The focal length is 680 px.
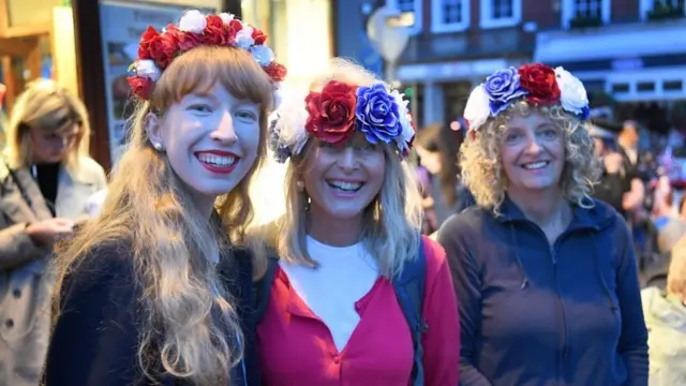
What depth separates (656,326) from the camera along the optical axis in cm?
238

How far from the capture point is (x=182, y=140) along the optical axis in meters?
1.42

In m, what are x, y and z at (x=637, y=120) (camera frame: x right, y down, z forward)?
(5.76, -1.42, 13.32)

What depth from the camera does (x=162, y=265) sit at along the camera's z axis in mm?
1349

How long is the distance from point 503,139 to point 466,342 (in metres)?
0.62

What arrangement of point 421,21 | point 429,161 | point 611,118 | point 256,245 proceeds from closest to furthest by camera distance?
1. point 256,245
2. point 429,161
3. point 611,118
4. point 421,21

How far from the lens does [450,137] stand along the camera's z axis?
5203 mm

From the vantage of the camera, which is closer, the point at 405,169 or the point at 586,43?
the point at 405,169

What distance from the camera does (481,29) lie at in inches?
607

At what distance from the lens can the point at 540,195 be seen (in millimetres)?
2096

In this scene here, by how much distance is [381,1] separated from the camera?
6.87 metres

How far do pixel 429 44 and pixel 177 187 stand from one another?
14975 millimetres

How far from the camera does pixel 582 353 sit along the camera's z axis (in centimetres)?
196

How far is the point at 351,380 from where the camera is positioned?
1.66m

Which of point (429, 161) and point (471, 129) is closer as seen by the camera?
point (471, 129)

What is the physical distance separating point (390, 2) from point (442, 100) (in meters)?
2.62

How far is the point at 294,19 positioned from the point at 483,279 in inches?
124

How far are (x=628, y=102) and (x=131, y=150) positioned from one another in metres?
13.4

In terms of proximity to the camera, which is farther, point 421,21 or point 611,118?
point 421,21

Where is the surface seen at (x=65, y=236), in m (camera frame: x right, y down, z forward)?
(-1.00, 0.16, 2.45)

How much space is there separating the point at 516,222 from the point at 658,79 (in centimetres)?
1265

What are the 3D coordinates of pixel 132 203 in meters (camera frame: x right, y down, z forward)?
(-0.44, 0.02, 1.41)

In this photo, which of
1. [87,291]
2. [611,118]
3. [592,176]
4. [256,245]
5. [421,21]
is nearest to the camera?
[87,291]
